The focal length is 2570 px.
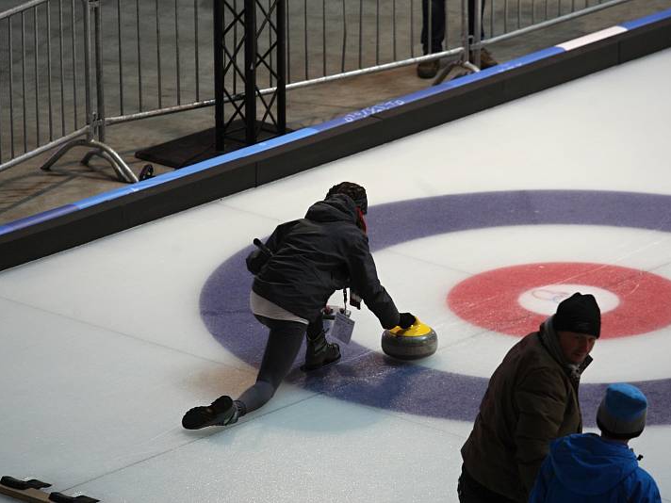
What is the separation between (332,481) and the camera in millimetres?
11969

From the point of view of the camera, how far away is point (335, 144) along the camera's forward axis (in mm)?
20132

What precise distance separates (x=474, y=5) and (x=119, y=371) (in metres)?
9.56

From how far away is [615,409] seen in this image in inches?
317

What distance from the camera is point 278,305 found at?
42.2 feet

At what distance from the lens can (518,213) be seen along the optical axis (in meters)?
18.2

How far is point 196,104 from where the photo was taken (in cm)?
2128

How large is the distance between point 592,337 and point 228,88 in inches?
655

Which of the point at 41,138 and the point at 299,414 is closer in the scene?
the point at 299,414

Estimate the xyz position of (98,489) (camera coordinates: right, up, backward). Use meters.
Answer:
(-1.11, -1.11, -11.97)

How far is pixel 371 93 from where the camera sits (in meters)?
24.5

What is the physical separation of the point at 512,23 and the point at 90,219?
34.1 feet

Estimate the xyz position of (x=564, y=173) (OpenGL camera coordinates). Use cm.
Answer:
(174, 59, -1946)

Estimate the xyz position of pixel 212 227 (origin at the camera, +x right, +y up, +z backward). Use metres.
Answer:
(-0.86, 0.17, -17.99)

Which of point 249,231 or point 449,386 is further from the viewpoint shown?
point 249,231

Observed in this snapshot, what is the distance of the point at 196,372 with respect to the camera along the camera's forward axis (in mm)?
14117

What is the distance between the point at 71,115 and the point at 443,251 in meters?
7.72

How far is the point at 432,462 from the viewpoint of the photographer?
1226cm

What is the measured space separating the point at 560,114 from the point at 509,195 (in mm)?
3079

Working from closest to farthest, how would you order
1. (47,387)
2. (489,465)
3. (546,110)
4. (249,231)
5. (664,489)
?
(489,465), (664,489), (47,387), (249,231), (546,110)

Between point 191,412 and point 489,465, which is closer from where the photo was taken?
point 489,465

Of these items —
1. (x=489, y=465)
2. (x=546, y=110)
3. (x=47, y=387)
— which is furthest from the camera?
(x=546, y=110)

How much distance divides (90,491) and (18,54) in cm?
1623
